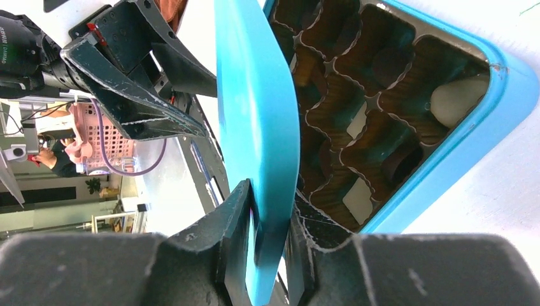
In the left-right direction, how far is the brown paper cups at (388, 60) from the fingers? Use inches.
right by 3.5 in
How far ahead along the tool axis is the brown paper cups at (388, 60) from the TCP? Use inches.
3.8 in
Report the depth value at the teal lid at (255, 108). Use inches.
3.3 in
